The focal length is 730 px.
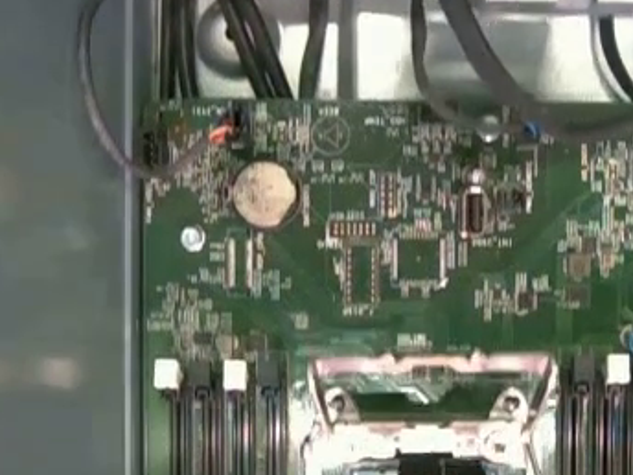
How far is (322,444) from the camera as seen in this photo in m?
0.237

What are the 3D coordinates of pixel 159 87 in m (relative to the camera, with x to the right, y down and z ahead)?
(-0.053, -0.051, 0.253)

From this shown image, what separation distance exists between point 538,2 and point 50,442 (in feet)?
0.513

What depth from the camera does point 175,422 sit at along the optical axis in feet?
0.794

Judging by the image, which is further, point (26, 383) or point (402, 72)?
point (402, 72)

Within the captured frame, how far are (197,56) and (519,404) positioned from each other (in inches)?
6.29

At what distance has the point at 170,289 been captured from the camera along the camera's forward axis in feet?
0.801

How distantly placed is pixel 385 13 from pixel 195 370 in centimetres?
13.3

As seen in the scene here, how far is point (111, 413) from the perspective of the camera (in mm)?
230

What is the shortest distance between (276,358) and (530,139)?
0.106 metres

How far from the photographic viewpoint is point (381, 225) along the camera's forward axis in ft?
0.773

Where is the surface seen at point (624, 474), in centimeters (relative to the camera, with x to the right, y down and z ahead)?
(10.0, 7.7, 22.8)

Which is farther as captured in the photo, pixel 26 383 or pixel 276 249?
pixel 276 249

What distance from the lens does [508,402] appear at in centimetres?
23.1

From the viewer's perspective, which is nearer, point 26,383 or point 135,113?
point 26,383

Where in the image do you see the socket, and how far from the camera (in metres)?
[411,405], 0.232 metres

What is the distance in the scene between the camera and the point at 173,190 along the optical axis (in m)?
0.243

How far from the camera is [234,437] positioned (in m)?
0.241
